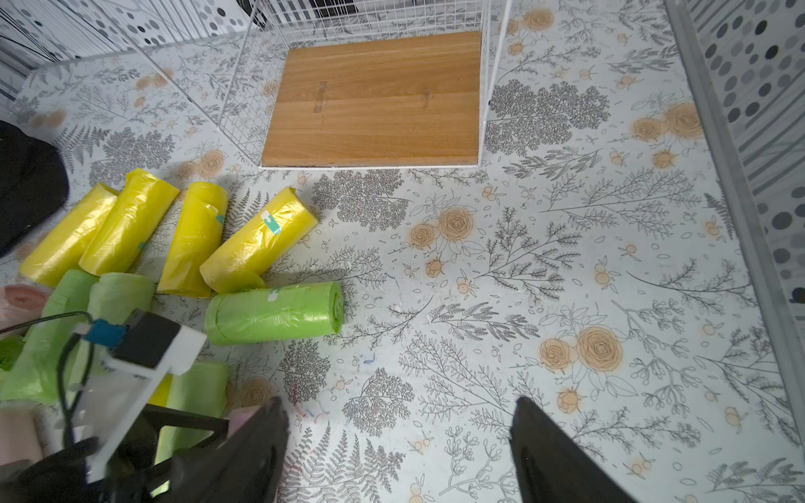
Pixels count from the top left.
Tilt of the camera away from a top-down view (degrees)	19
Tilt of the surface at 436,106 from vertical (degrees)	89
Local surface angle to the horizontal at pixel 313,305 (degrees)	3
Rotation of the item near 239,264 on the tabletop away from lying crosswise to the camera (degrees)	44
